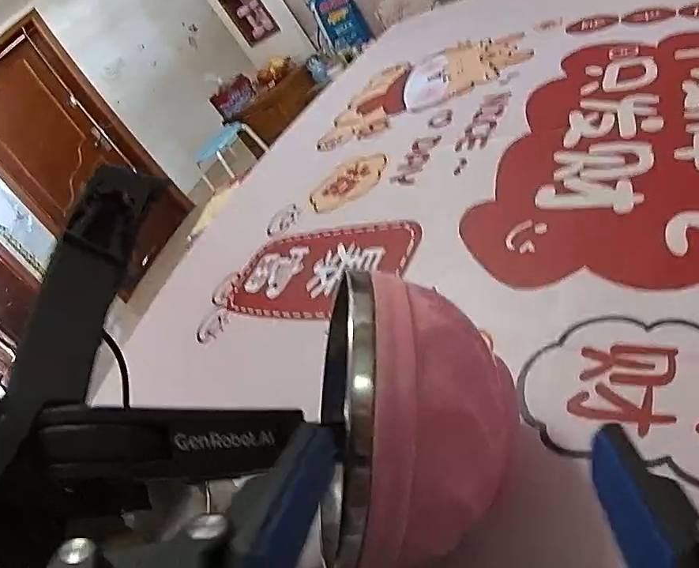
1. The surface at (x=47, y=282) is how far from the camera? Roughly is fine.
approx. 13 cm
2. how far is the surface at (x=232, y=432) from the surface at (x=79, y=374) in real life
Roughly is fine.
approx. 5 cm
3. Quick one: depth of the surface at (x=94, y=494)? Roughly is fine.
approx. 11 cm
